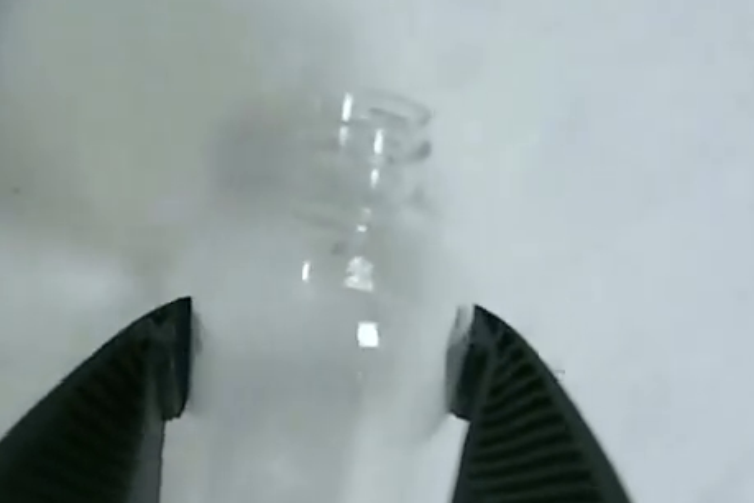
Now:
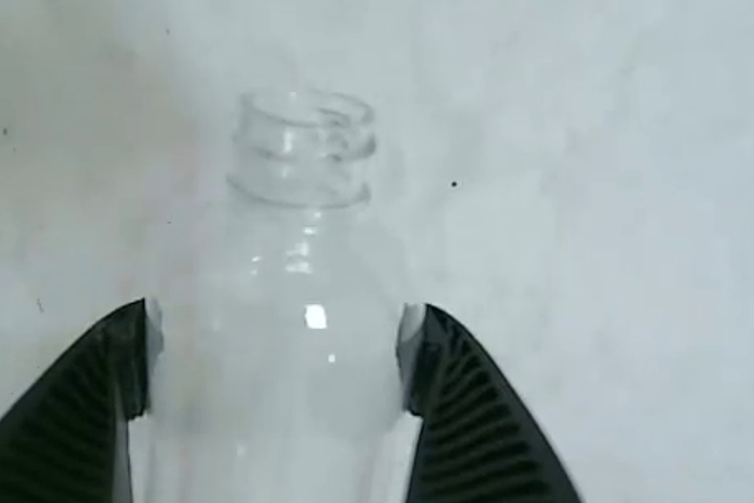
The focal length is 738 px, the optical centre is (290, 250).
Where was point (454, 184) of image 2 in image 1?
hidden
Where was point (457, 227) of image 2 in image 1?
hidden
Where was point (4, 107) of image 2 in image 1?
out of view
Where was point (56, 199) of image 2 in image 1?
out of view
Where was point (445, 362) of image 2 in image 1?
on the gripper
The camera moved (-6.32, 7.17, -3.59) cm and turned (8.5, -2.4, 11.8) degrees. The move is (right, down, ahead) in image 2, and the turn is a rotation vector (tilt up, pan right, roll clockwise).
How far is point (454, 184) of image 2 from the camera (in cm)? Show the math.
Same point in image 1: hidden, so can't triangulate
Estimated depth ~ 17.9 cm
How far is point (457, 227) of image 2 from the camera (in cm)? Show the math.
Same point in image 1: hidden, so can't triangulate
Estimated depth ~ 18.1 cm
